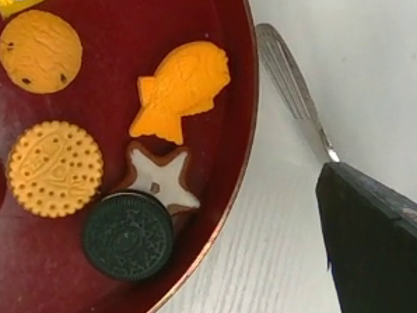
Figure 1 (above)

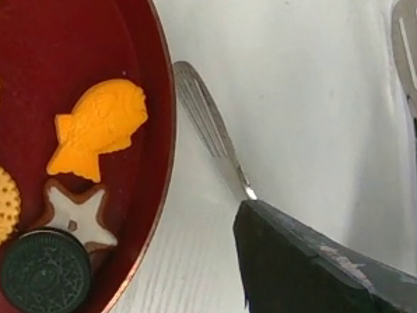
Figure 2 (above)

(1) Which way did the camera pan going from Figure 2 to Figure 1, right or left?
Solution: left
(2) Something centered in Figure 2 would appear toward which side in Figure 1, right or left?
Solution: right
